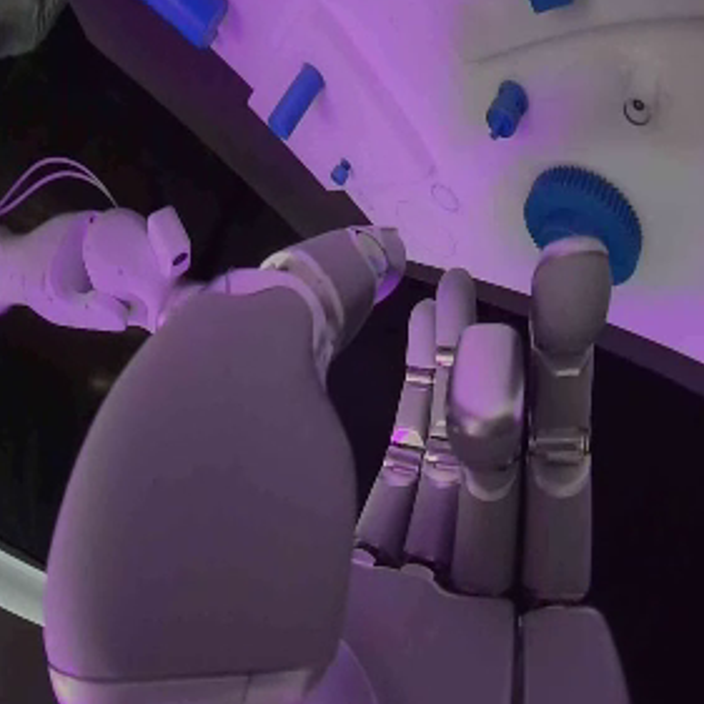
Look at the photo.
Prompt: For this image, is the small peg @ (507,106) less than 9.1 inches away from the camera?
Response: yep

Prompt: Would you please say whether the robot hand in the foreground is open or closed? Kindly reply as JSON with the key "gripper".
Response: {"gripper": "open"}

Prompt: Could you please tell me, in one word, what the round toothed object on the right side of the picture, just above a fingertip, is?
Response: Gear

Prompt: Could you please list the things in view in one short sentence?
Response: A robotic hand, a blue gear, several other blue parts, a pale work surface and another pale robotic part with wires are in view.

